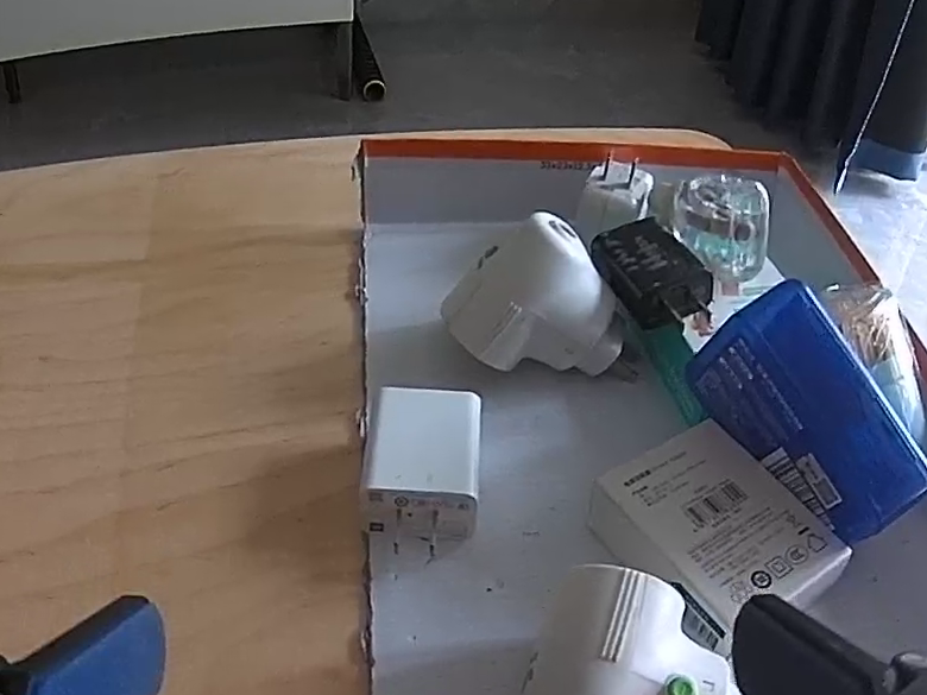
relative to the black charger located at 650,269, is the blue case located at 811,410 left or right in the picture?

Right.

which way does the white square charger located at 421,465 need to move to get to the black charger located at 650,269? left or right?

Right.

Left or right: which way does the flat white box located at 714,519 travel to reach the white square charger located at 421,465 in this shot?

Left.

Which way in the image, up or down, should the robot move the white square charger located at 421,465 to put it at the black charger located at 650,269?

Up.

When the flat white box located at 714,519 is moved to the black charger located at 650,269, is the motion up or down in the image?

Up.

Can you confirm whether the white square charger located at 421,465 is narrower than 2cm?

No.

